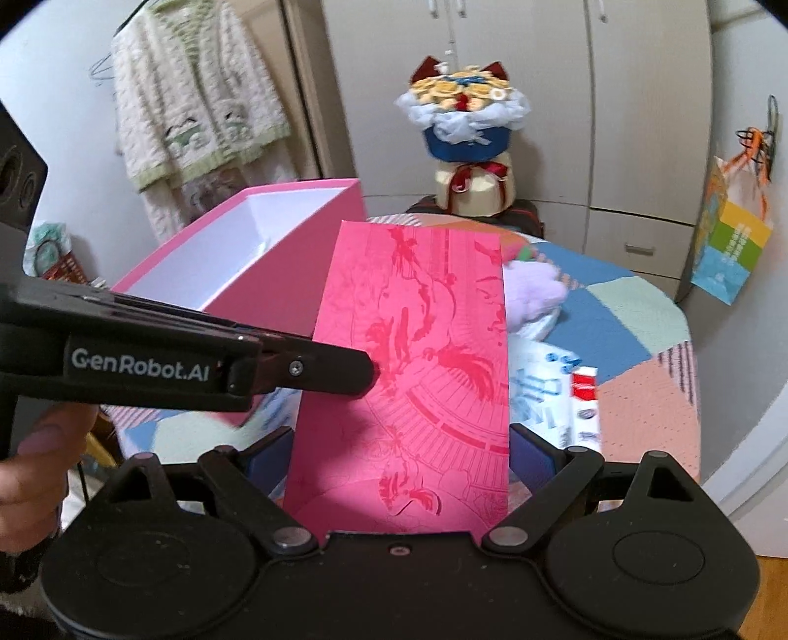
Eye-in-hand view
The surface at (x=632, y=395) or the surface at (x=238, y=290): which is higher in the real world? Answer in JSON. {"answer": "surface at (x=238, y=290)"}
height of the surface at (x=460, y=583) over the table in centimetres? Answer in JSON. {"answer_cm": 18.0}
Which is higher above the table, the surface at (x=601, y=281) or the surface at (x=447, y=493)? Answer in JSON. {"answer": "surface at (x=447, y=493)"}
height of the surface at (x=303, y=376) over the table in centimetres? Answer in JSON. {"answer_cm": 15.3}
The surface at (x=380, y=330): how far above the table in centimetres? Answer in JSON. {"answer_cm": 14.2}
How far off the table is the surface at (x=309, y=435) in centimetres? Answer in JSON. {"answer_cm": 13.1}
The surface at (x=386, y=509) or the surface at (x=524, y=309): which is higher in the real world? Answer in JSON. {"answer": "surface at (x=386, y=509)"}
